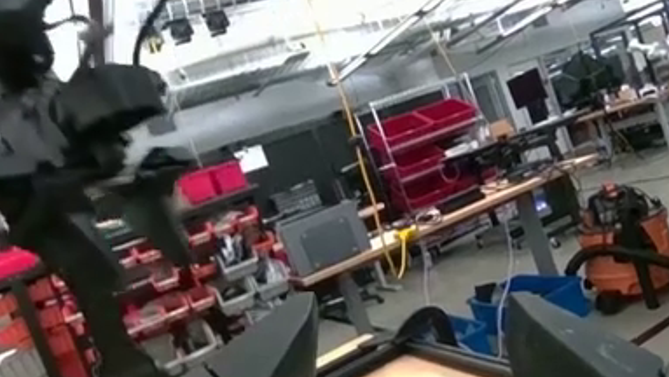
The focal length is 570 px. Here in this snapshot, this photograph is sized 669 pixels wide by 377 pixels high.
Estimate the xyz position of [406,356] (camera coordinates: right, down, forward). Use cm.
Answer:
(10.5, 24.6, 81.0)

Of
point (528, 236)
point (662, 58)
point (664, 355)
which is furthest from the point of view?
point (662, 58)

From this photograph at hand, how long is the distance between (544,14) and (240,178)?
461.4cm

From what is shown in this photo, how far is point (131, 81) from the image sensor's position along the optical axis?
38.4 centimetres

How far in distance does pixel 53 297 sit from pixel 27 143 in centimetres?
236.8

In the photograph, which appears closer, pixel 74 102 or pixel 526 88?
pixel 74 102

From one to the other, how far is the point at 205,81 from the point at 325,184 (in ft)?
4.817

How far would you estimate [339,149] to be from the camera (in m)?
5.591

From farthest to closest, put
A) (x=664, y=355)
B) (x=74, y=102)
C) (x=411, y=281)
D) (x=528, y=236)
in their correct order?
(x=411, y=281) → (x=528, y=236) → (x=664, y=355) → (x=74, y=102)

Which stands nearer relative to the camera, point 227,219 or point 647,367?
point 647,367

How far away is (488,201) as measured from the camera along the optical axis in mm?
2754

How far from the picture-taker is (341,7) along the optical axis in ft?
18.078

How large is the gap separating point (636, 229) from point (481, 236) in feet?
8.066

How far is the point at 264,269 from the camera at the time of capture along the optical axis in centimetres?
239.5

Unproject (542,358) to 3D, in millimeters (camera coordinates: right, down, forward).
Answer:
(33, 27, 87)

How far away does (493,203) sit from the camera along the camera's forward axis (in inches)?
107.71

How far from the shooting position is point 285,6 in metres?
5.329

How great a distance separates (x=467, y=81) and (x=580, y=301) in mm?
3346

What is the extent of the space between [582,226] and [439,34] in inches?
128.42

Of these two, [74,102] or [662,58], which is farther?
[662,58]

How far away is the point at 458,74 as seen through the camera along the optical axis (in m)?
5.819

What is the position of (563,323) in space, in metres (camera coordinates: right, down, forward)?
(0.036, 0.021, 0.086)

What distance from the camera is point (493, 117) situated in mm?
5776
